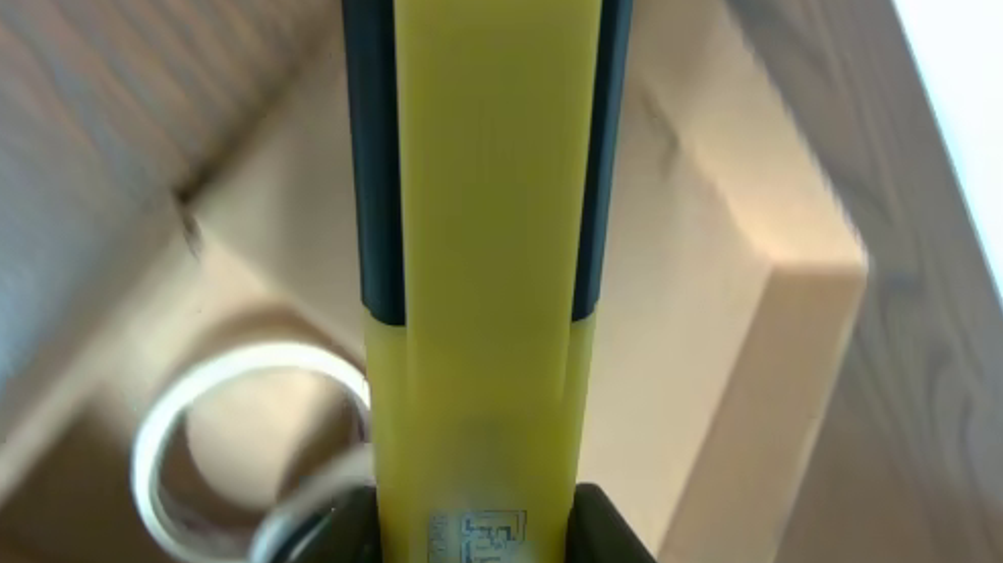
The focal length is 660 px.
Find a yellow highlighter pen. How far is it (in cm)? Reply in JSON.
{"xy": [479, 228], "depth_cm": 6.4}
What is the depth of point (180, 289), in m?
0.24
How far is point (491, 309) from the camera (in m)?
0.07
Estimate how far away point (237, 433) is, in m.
0.26
